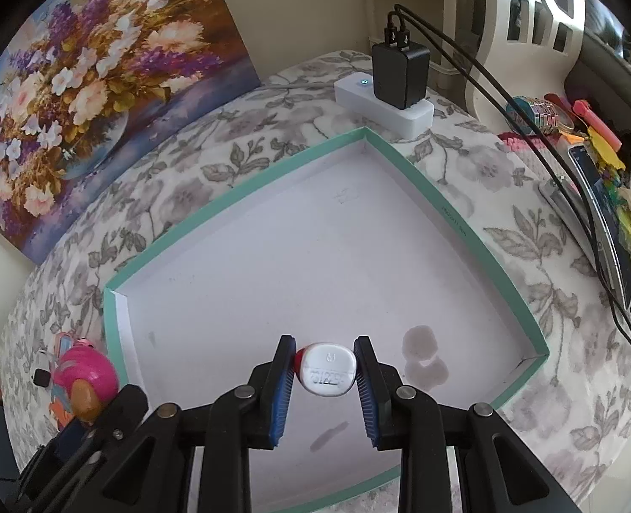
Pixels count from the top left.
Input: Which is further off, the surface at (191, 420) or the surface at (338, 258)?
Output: the surface at (338, 258)
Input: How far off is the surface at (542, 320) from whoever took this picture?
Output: ~14.0 centimetres
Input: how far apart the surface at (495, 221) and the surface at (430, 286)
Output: ~9.1 centimetres
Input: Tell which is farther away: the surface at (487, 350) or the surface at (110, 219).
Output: the surface at (110, 219)
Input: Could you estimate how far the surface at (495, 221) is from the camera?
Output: ~18.4 centimetres
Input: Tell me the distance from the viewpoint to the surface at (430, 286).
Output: ~17.0 centimetres
